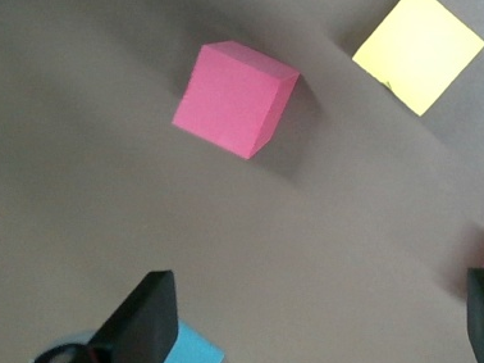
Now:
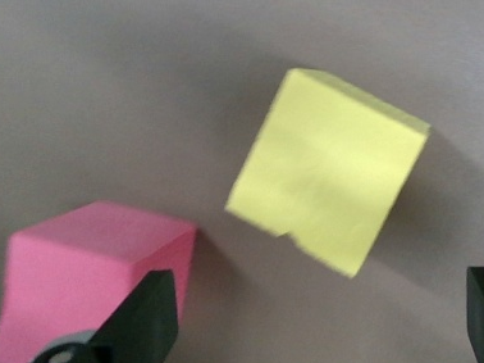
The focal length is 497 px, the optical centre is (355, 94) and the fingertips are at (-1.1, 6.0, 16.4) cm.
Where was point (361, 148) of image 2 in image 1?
[444, 41]
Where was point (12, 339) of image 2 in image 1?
[189, 111]
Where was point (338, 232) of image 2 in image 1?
[416, 89]
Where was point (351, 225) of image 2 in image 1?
[425, 86]
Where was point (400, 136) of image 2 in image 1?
[468, 39]
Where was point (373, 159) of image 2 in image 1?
[448, 49]
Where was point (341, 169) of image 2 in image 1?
[428, 51]
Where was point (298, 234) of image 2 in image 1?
[392, 84]
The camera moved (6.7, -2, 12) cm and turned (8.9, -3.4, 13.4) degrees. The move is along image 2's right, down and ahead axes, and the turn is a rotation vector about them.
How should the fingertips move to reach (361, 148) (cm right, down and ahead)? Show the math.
Same point in image 1: (444, 41)
Lens distortion: small
Corrected for the turn = (444, 41) rotated by (-8.9, 3.4, -13.4) degrees = (468, 95)
Disparity in x = 468 − 361 = 107 px
Pixels from centre = 468 − 355 = 113 px
Depth = (focal length × move right − pixels from centre × move ahead) / disparity = (497 × 6.7 − 113 × 12) / 107 = (3329.9 − 1356) / 107 = 1973.9 / 107 = 18.4 cm
Right of the camera = (x − centre x) × depth / focal length = (361 − 355) × 18.4 / 497 = 0.2 cm
Down from the camera = (y − centre y) × depth / focal length = (148 − 94) × 18.4 / 497 = 2.0 cm
From the fingertips = (right, down, depth) − fingertips = (0.2, 2.0, 18.4) − (-1.1, 6.0, 16.4) = (1.3, -4.0, 2.0) cm
Would closing now pinch that exact spot? no
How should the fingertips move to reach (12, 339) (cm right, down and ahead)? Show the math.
Same point in image 1: (189, 111)
Lens distortion: small
Corrected for the turn = (189, 111) rotated by (-8.9, 3.4, -13.4) degrees = (235, 223)
Disparity in x = 235 − 12 = 223 px
Pixels from centre = 235 − 355 = -120 px
Depth = (focal length × move right − pixels from centre × move ahead) / disparity = (497 × 6.7 − (-120) × 12) / 223 = (3329.9 − (-1440)) / 223 = 4769.9 / 223 = 21.4 cm
Right of the camera ≈ -14.9 cm
Down from the camera ≈ 10.7 cm
From the fingertips = (right, down, depth) − fingertips = (-14.9, 10.7, 21.4) − (-1.1, 6.0, 16.4) = (-13.8, 4.7, 5.0) cm
Would closing now pinch that exact spot? no
